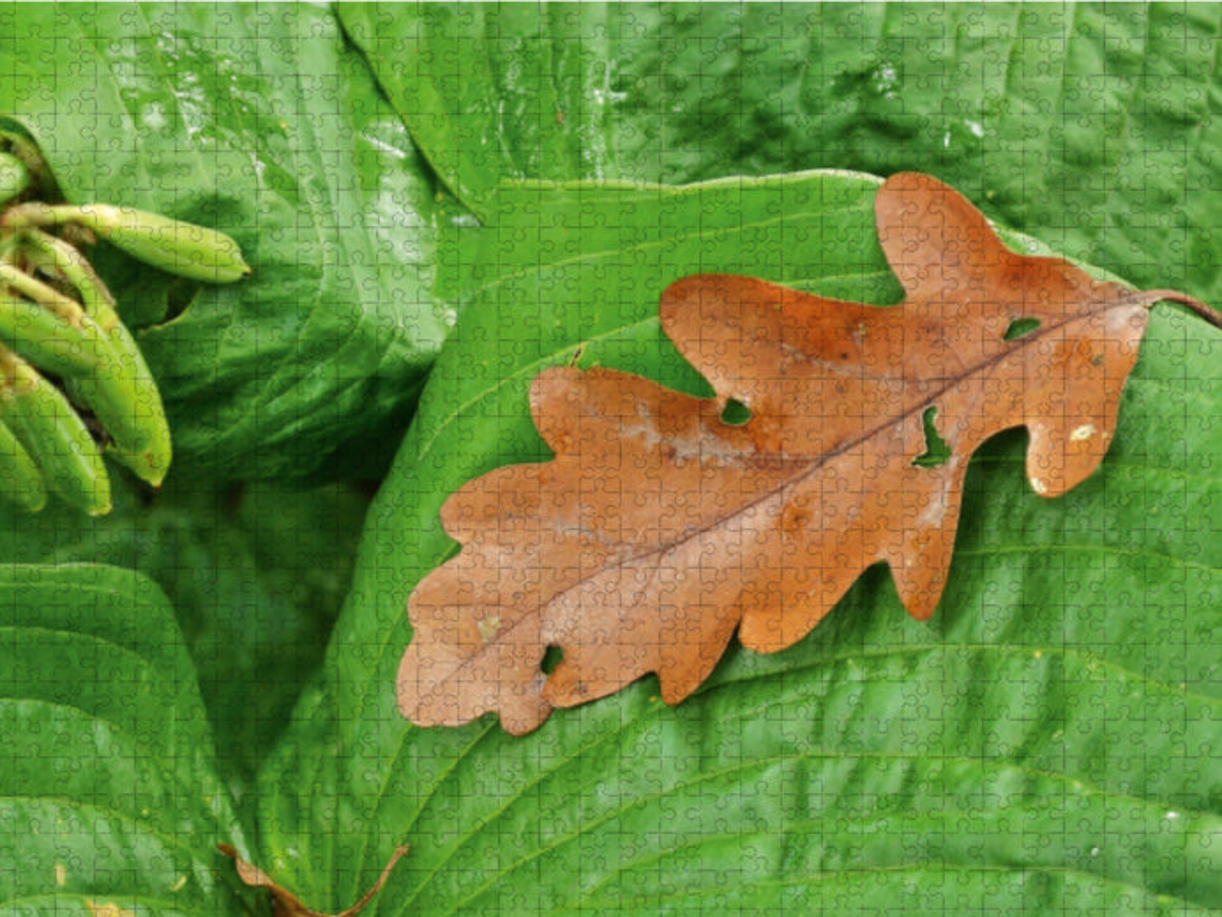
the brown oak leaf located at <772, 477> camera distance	25.5 centimetres.
